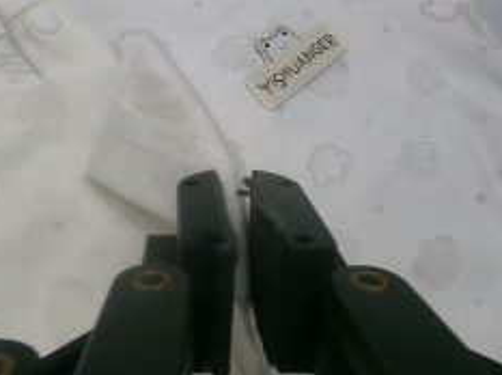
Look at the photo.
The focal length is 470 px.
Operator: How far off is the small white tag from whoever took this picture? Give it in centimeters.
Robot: 15.3 cm.
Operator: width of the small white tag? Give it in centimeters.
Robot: 1.2 cm.
